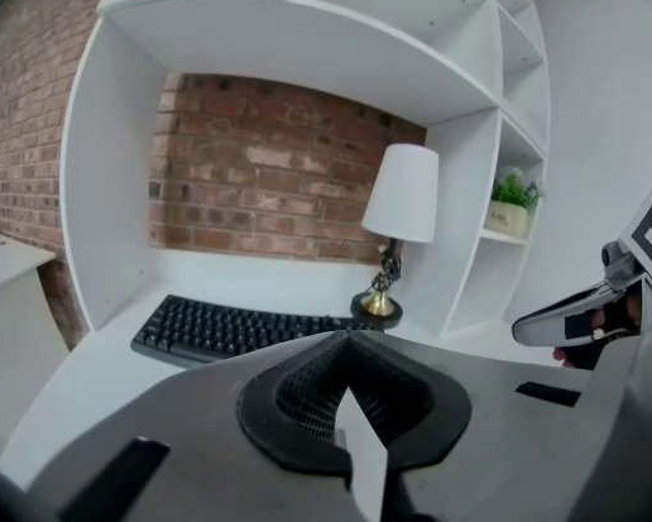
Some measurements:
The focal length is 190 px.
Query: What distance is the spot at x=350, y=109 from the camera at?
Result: 41.8 centimetres
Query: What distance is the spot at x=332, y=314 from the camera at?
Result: 44.8 centimetres
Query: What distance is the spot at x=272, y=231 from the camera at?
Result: 51.6 centimetres
